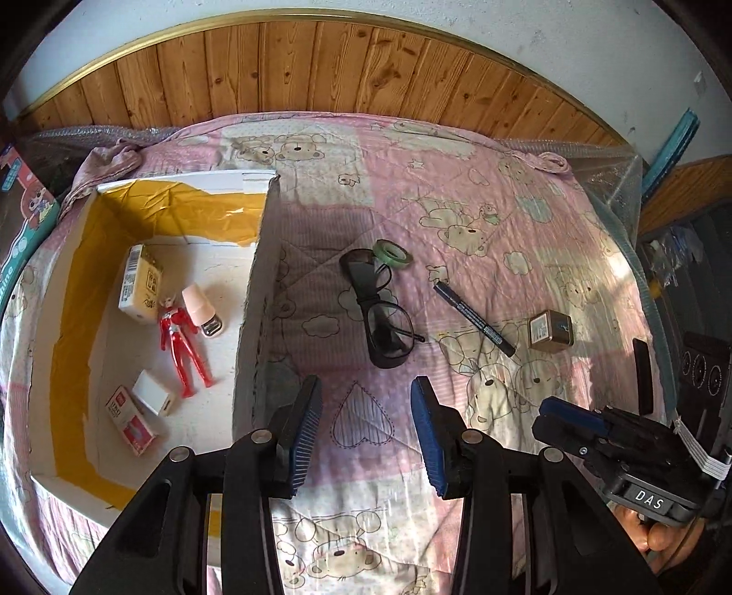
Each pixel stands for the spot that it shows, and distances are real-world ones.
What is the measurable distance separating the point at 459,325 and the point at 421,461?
16.7 cm

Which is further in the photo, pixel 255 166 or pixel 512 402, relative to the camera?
pixel 255 166

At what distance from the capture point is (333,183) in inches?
15.11

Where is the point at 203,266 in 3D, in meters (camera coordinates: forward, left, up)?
(0.295, 0.195, 0.052)

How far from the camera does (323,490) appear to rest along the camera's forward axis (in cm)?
23.2

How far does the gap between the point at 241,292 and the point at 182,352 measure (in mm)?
96

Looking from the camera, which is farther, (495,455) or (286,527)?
(286,527)

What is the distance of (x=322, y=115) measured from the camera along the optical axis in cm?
42.7

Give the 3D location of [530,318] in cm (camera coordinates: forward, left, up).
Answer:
(36.1, -24.0, -1.2)

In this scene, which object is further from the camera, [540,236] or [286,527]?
[540,236]

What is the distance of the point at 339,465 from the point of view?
24.6 cm

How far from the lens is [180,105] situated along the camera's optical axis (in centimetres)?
32.7

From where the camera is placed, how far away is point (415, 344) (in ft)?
1.026

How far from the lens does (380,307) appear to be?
1.049 ft

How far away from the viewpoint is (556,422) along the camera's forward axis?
13.9 cm

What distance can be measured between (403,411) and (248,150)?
0.448m

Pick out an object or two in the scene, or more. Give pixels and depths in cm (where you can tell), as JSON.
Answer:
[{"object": "toy carton", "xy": [23, 214]}, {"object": "pink bear-print quilt", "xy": [457, 192], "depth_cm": 43.3}, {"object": "small gold-brown carton", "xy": [550, 330], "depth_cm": 30.9}, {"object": "black marker", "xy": [473, 317], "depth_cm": 32.7}, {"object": "white cardboard box", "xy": [249, 320], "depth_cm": 17.1}, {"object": "white charger plug", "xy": [153, 392], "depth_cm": 21.2}]

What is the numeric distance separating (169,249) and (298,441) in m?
0.334
